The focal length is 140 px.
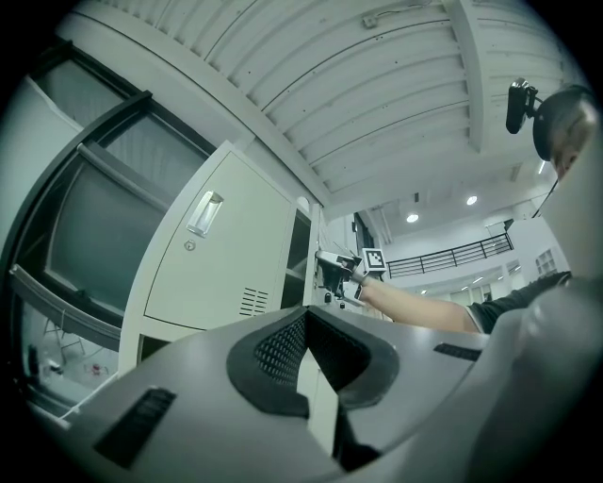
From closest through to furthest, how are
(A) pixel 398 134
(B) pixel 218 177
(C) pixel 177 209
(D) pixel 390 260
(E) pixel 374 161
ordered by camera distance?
1. (C) pixel 177 209
2. (B) pixel 218 177
3. (A) pixel 398 134
4. (E) pixel 374 161
5. (D) pixel 390 260

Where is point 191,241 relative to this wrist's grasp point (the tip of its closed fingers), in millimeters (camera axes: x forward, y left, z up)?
(121, 217, 49)

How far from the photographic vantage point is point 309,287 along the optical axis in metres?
0.347

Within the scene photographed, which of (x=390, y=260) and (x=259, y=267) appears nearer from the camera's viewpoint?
(x=259, y=267)

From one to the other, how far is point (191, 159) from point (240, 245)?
4.103 ft

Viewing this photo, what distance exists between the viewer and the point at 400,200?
4668 millimetres

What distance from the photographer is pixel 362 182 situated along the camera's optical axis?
1559mm

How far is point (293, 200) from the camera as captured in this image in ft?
1.721

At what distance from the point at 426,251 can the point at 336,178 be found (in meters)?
6.198

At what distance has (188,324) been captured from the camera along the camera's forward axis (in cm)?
18.7

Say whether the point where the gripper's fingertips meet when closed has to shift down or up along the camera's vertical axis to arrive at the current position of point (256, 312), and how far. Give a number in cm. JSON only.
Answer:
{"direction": "down", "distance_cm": 11.9}

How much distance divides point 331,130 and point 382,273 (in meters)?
1.355

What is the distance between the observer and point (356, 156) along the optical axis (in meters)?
1.318

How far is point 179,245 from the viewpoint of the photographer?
0.211m

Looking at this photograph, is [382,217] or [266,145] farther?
[382,217]

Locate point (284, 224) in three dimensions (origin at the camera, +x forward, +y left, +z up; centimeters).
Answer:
(45.2, 5.8, 4.8)

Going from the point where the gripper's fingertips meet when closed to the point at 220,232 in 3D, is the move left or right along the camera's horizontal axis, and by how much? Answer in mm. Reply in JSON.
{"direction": "left", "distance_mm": 185}

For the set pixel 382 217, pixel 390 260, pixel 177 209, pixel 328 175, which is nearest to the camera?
pixel 177 209

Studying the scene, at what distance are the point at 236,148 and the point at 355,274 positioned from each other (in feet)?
1.583

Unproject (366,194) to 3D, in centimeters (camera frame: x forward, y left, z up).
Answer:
(146.7, -71.8, 49.1)

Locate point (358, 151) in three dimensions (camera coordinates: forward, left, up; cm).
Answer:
(127.0, -57.5, 89.7)

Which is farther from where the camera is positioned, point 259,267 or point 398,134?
point 398,134

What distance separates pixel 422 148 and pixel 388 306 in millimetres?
1649

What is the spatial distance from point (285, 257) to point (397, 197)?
1.524 meters

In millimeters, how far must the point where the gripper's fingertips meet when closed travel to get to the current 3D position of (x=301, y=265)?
633

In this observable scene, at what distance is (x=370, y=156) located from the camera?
128.4cm

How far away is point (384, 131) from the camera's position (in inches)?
40.64
